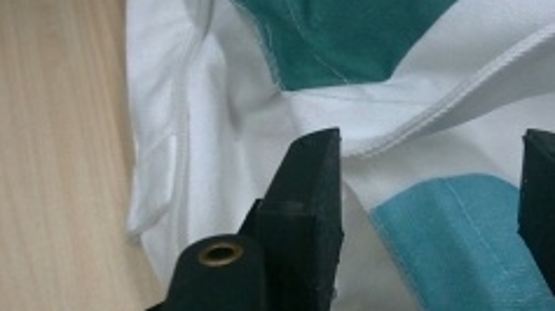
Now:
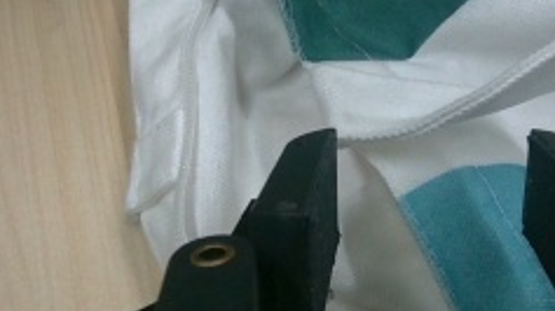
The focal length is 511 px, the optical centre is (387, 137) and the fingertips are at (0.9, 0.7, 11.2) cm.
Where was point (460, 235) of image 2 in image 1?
[428, 242]
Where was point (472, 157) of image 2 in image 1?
[441, 169]
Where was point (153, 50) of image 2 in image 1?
[149, 79]
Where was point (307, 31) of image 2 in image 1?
[288, 62]
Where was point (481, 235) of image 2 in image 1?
[449, 241]
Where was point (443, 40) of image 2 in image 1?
[415, 61]
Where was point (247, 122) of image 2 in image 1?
[237, 144]
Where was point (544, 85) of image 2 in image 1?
[500, 97]
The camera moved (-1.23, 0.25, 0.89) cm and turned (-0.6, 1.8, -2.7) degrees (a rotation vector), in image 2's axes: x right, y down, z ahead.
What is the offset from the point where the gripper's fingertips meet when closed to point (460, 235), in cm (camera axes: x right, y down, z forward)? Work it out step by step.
Same point in image 1: (428, 242)
Lens distortion: small
Without the rotation = (428, 242) rotated by (0.6, -1.8, 2.7) degrees = (407, 238)
Shift in x = 407 - 460 = -53 px
Pixels from centre = 407 - 387 = 20 px
Depth = (focal length · move right - pixels from centre · move ahead) / shift = (511 · (-1.23) - 20 · 0.89) / (-53) = (-628.53 - 17.8) / (-53) = -646.33 / (-53) = 12.2 cm
Right of the camera = (x - centre x) · depth / focal length = (460 - 387) · 12.2 / 511 = 1.7 cm
Down from the camera = (y - centre y) · depth / focal length = (235 - 137) · 12.2 / 511 = 2.3 cm
From the fingertips = (right, down, depth) - fingertips = (1.7, 2.3, 12.2) - (0.9, 0.7, 11.2) = (0.8, 1.6, 1.0) cm
Between the fingers? no
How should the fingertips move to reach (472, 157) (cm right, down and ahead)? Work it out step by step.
Same point in image 1: (441, 169)
Lens distortion: small
Without the rotation = (441, 169) rotated by (0.6, -1.8, 2.7) degrees = (423, 166)
Shift in x = 423 - 472 = -49 px
Pixels from centre = 423 - 387 = 36 px
Depth = (focal length · move right - pixels from centre · move ahead) / shift = (511 · (-1.23) - 36 · 0.89) / (-49) = (-628.53 - 32.04) / (-49) = -660.57 / (-49) = 13.5 cm
Right of the camera = (x - centre x) · depth / focal length = (472 - 387) · 13.5 / 511 = 2.2 cm
Down from the camera = (y - centre y) · depth / focal length = (157 - 137) · 13.5 / 511 = 0.5 cm
From the fingertips = (right, down, depth) - fingertips = (2.2, 0.5, 13.5) - (0.9, 0.7, 11.2) = (1.3, -0.2, 2.3) cm
Between the fingers? no
